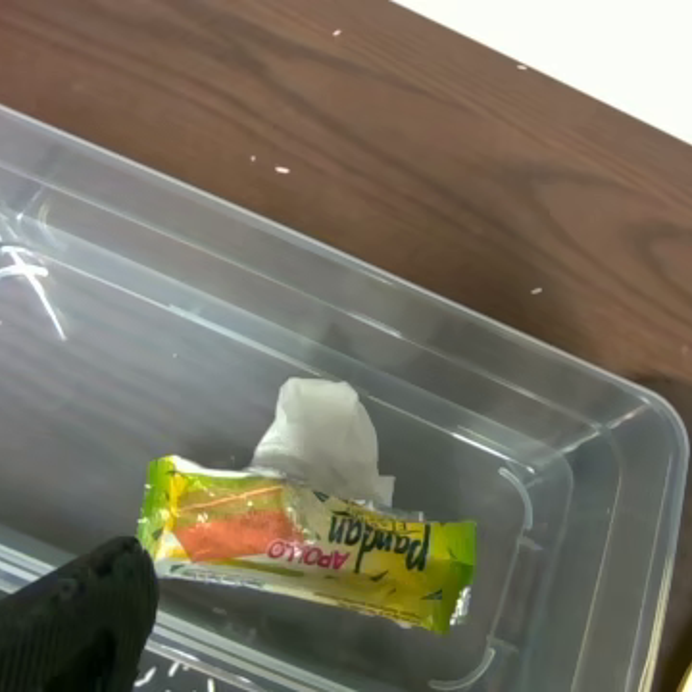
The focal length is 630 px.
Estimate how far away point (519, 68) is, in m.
0.445
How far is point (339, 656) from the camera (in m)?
0.265
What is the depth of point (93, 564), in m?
0.081
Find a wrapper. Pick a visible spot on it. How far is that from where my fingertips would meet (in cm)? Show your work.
Where the fingertips would meet: pixel (426, 568), depth ≈ 9.5 cm
Wrapper: pixel (237, 527), depth ≈ 24.8 cm
Forward = object depth − fingertip depth = 24.8 − 9.5 = 15.3 cm
Right of the fingertips ≈ -7.7 cm
Down from the fingertips ≈ 3.8 cm
Distance = √(forward² + right² + down²) = √(15.3² + (-7.7)² + 3.8²) = 17.5 cm
